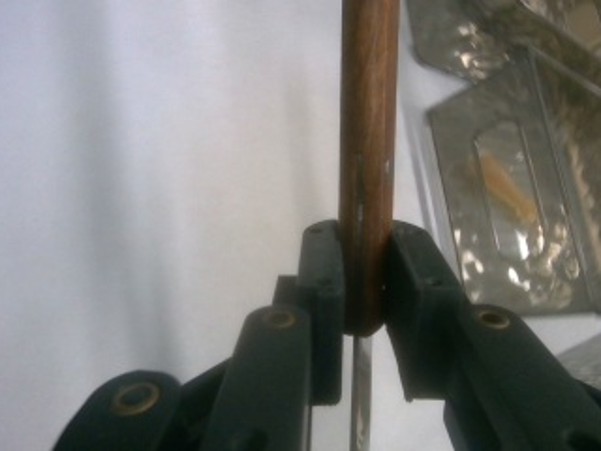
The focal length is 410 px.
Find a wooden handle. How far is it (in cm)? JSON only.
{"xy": [369, 61], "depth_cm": 8.3}
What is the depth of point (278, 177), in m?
0.196
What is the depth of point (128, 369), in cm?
13.9
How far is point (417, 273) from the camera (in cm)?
7.7
